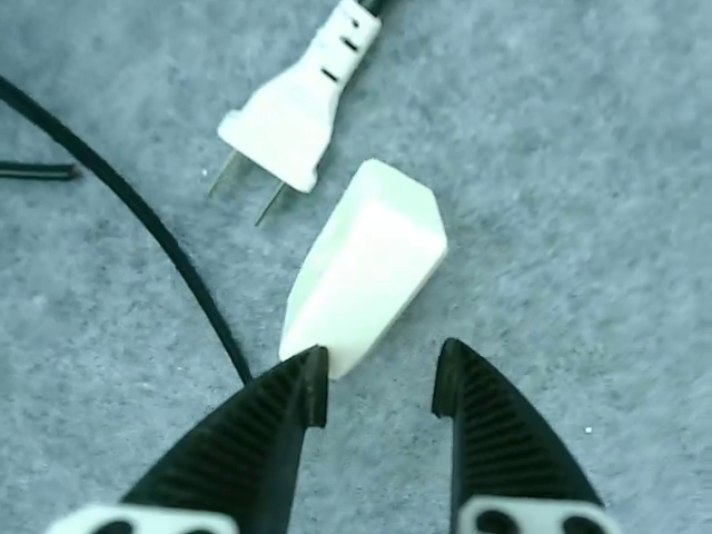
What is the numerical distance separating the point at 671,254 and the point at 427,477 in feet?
0.40

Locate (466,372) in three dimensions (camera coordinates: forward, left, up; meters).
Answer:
(0.115, -0.022, -0.024)

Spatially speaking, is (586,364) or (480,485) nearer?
(480,485)

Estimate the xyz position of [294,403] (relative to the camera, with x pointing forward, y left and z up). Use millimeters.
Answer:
(104, 16, -28)

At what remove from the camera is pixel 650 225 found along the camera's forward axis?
159 millimetres

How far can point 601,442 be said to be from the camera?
19.4cm

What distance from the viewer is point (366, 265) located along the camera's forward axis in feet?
0.42

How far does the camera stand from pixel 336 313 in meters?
0.14

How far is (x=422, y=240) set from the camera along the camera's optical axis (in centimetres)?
12.5

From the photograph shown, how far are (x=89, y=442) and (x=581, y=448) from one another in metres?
0.19

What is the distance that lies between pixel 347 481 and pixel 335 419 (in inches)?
1.33

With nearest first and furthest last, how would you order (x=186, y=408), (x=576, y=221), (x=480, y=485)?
1. (x=480, y=485)
2. (x=576, y=221)
3. (x=186, y=408)

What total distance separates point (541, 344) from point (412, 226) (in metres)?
0.08

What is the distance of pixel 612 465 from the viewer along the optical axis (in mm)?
200

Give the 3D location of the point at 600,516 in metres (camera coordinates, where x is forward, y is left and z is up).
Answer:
(0.078, -0.036, -0.039)

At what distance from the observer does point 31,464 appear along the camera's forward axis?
19.9 cm

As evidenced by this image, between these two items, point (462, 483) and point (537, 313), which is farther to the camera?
point (537, 313)

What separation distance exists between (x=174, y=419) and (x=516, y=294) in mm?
135

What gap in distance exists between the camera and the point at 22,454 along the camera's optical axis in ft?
0.65

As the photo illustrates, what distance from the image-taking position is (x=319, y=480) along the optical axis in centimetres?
20.2

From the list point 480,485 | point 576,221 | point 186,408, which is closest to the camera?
point 480,485

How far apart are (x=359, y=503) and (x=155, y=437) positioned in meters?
0.09

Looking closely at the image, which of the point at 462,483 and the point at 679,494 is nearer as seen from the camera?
the point at 462,483
